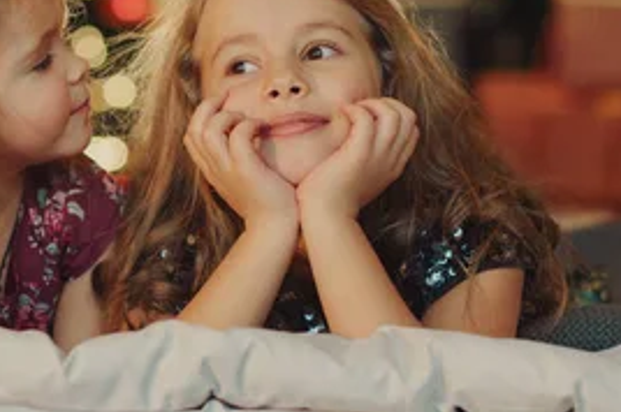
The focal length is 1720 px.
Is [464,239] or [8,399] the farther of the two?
[464,239]

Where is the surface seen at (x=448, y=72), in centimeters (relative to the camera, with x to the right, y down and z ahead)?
(15, -15, 188)

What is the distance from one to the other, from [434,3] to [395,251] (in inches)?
135

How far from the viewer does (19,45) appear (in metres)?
1.77

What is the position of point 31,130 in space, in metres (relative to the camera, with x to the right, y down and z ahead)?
(-0.29, -0.08, 1.76)

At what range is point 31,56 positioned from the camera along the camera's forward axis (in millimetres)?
1781

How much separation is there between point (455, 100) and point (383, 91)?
0.08m

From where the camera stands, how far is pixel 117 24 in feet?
15.4

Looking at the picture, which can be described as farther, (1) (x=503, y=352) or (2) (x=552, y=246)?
(2) (x=552, y=246)

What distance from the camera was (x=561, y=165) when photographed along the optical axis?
4.98 m

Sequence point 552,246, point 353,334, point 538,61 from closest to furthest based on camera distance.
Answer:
point 353,334
point 552,246
point 538,61

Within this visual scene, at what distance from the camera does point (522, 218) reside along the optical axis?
174cm

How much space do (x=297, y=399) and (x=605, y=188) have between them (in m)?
3.79

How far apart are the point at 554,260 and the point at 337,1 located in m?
0.35

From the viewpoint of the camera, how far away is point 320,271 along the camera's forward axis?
158 centimetres

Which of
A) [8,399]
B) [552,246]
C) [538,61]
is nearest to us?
[8,399]

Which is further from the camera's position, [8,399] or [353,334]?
[353,334]

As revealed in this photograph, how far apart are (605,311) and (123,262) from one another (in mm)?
511

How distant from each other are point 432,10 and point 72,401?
396 centimetres

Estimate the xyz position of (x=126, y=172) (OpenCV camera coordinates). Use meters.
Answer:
(-0.21, -0.04, 1.98)

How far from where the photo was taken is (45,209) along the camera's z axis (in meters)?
1.90

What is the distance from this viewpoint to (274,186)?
63.8 inches

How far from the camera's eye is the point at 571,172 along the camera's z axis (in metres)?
4.98
